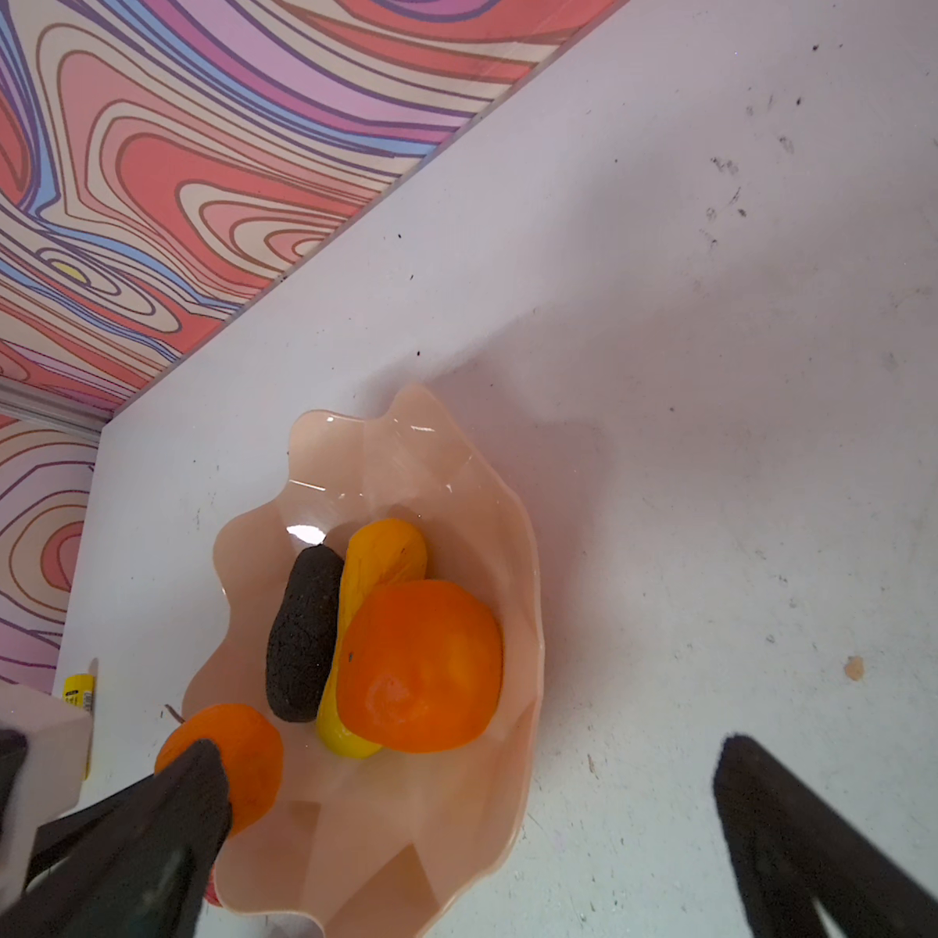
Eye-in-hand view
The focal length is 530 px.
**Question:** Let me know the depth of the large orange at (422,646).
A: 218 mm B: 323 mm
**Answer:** A

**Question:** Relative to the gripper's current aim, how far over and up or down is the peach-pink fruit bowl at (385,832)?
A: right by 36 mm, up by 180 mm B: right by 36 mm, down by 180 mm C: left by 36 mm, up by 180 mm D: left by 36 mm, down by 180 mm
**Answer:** D

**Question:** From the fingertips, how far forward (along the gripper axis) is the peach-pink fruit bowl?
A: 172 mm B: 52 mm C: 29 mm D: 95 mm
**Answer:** D

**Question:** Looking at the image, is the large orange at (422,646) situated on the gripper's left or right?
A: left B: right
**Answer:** A

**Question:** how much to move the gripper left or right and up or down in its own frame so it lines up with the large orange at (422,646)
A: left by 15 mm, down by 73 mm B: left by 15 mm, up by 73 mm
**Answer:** A

